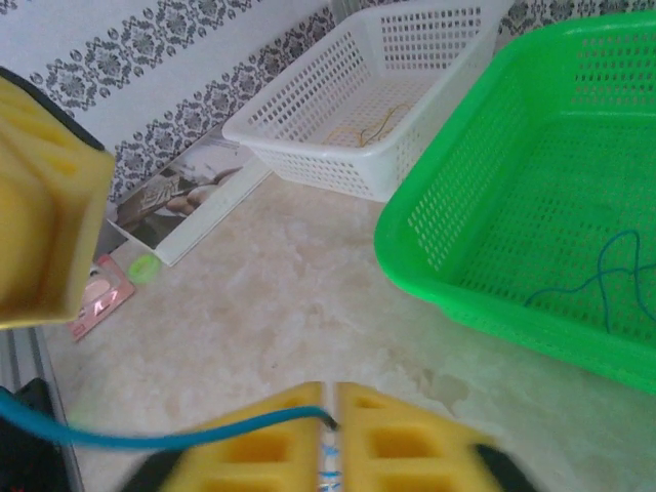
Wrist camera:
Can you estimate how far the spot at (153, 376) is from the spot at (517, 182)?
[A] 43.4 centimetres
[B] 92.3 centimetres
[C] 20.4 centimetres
[A] 43.4 centimetres
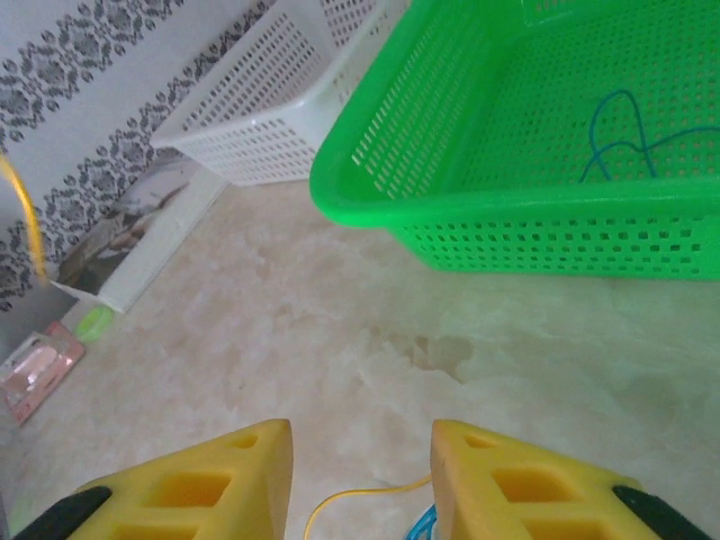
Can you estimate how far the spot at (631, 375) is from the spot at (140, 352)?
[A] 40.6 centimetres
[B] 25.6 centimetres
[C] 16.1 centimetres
[A] 40.6 centimetres
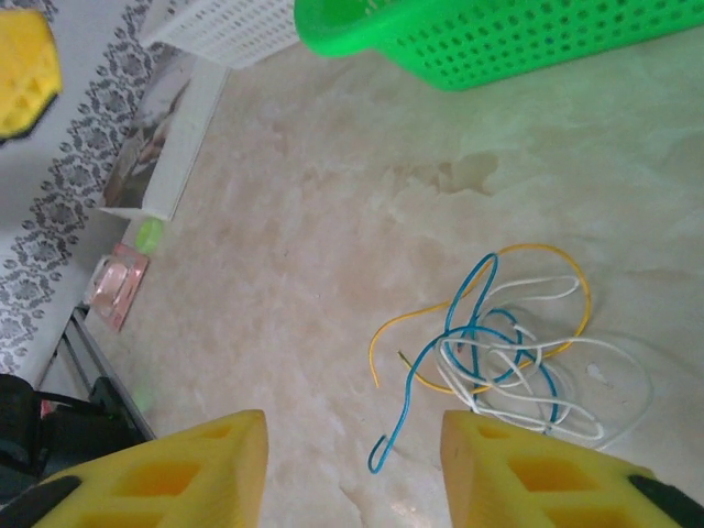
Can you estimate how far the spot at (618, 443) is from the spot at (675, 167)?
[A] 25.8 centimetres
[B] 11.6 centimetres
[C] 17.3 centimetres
[B] 11.6 centimetres
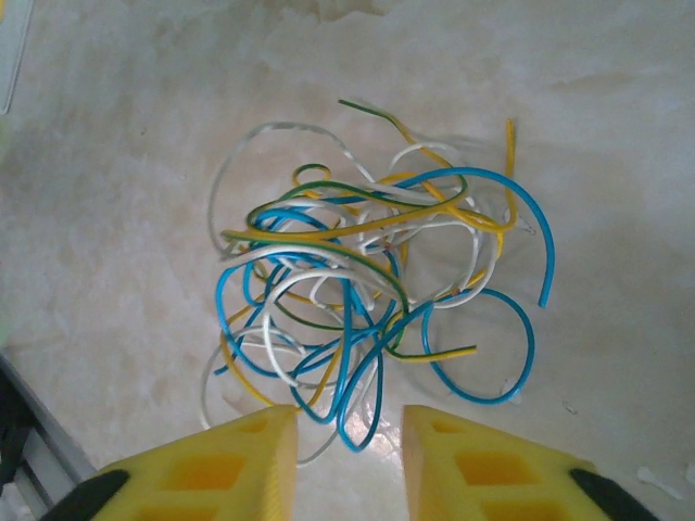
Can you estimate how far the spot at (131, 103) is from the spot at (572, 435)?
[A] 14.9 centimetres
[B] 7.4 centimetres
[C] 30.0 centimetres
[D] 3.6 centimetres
[C] 30.0 centimetres
